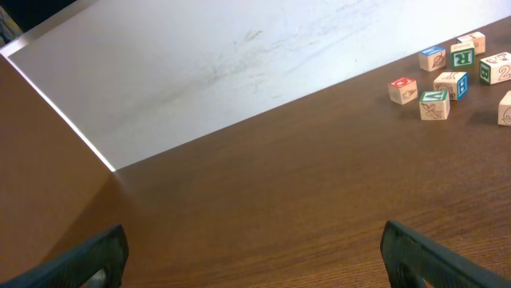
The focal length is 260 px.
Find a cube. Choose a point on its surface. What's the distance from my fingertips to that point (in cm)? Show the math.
Where the fingertips would meet: at (253, 236), depth: about 9.5 cm
Cube: at (451, 81), depth: about 36.1 cm
Forward = object depth - fingertip depth = 36.1 - 9.5 = 26.6 cm
Right of the fingertips: about 27.6 cm
Down from the fingertips: about -12.3 cm
Total distance = sqrt(forward^2 + right^2 + down^2) = sqrt(26.6^2 + 27.6^2 + (-12.3)^2) = 40.3 cm
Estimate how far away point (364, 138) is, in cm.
39.2
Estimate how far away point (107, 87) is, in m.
0.627
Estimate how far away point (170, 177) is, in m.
0.562
